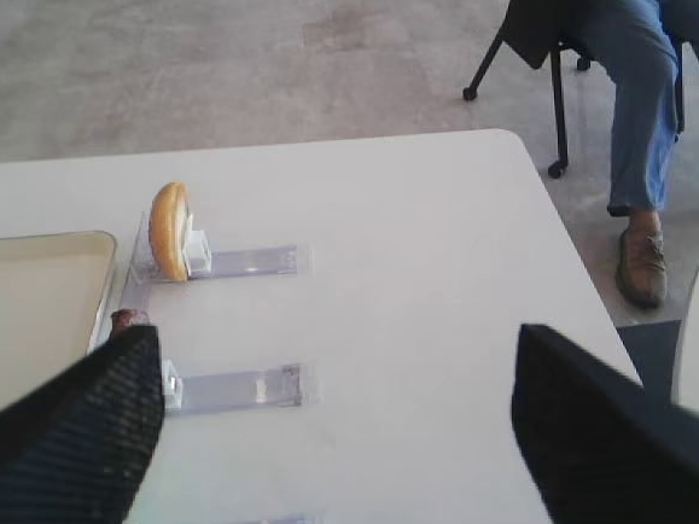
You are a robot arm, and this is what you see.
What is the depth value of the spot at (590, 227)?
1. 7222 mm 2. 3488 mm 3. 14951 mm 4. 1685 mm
4

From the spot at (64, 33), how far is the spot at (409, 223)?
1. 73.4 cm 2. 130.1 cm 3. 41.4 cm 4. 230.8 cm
4

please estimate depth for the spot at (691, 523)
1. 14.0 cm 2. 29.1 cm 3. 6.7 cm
3

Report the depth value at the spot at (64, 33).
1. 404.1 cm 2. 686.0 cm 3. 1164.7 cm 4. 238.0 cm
4

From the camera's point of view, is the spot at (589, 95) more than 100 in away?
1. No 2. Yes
1

